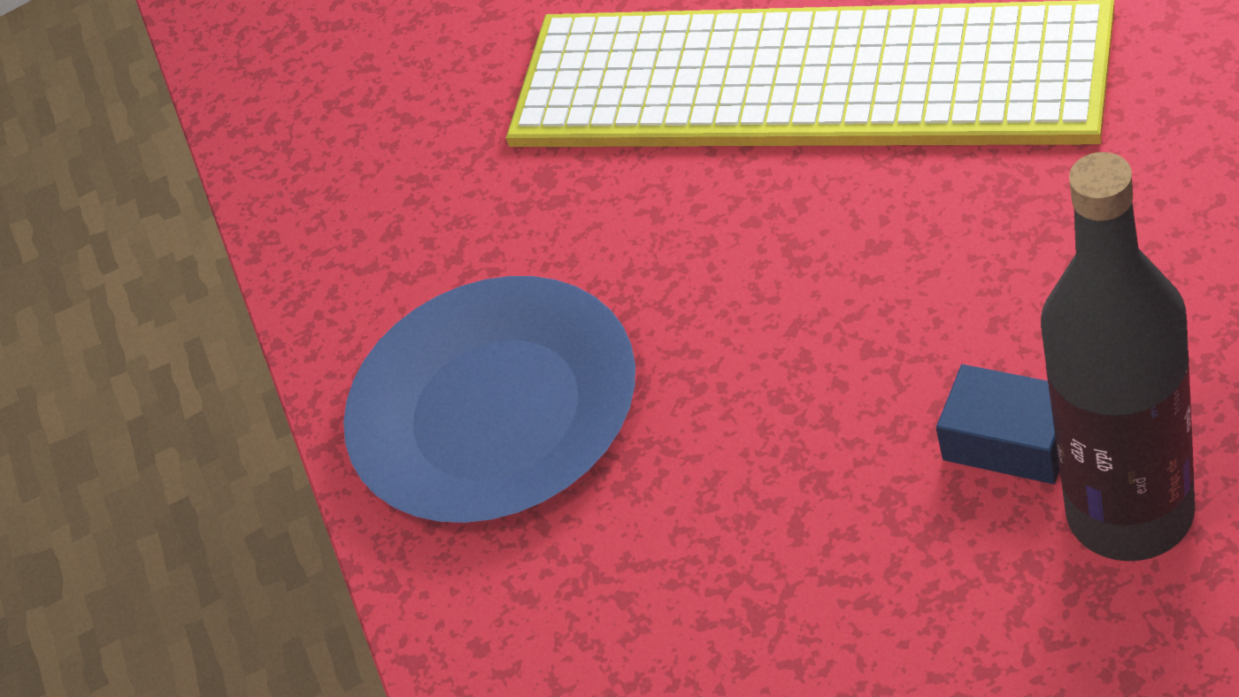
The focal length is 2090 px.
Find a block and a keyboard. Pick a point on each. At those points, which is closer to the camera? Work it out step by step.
Block: pixel (999, 425), depth ≈ 126.5 cm
Keyboard: pixel (820, 76), depth ≈ 151.0 cm
Comparison: 126.5 < 151.0
Answer: block
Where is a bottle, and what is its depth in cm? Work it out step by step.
Location: (1119, 378)
Opposite edges: (1045, 361), (1188, 351)
Apparent size = √((1188 - 1045)² + (361 - 351)²) = 143 px
Physical size ≈ 7.4 cm
Depth = focal length × physical size / apparent size = 2090 × 7.4 / 143 = 108.2 cm
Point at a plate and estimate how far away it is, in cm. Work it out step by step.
Location: (489, 399)
Opposite edges: (349, 458), (628, 339)
Apparent size = √((628 - 349)² + (458 - 339)²) = 303 px
Physical size ≈ 20.3 cm
Depth = focal length × physical size / apparent size = 2090 × 20.3 / 303 = 140.0 cm
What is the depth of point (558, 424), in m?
1.390
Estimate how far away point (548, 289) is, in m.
1.445
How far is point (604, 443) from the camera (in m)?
1.351
